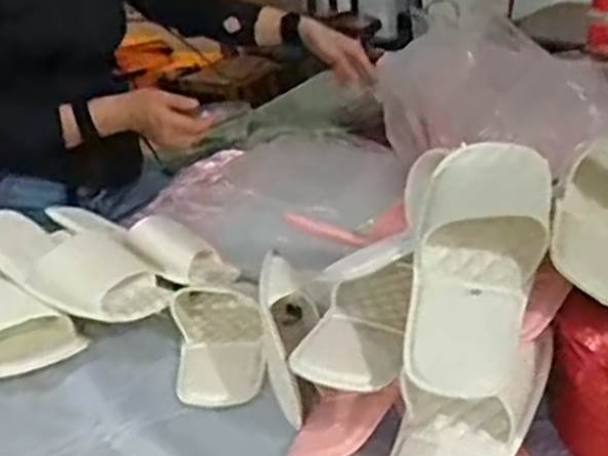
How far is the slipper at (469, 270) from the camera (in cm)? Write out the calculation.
Edges: (499, 141), (448, 398)
True size parallel to the image plane ≈ 21.1 cm
Size in pixels = sqrt((499 - 448)^2 + (398 - 141)^2) = 262 px
Focal length ≈ 790 px
Distance from the camera = focal length * true size / size in pixels = 790 * 21.1 / 262 = 63.6 cm
